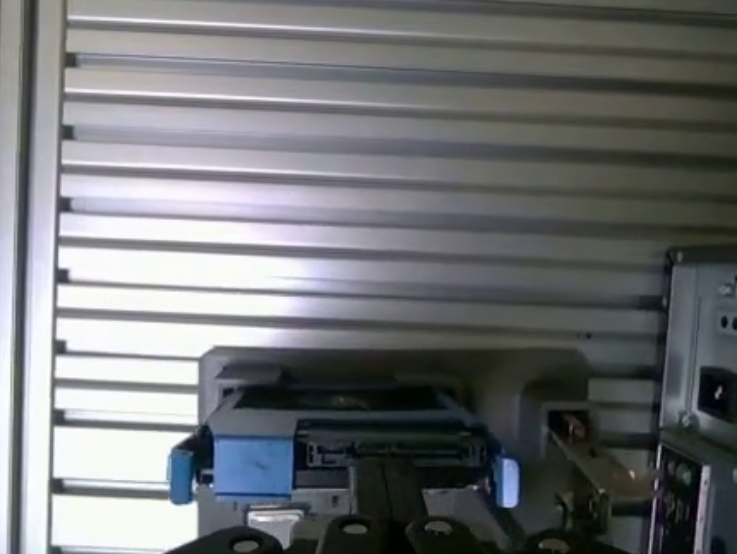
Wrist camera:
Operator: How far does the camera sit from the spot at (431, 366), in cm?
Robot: Around 38.0 centimetres.
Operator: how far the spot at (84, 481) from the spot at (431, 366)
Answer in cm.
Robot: Around 20.7 centimetres.
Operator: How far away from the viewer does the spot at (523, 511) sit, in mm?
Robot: Around 378 millimetres.
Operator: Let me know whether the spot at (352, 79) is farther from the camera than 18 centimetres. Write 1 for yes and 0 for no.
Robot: 1
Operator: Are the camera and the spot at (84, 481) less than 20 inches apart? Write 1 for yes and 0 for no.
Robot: 1
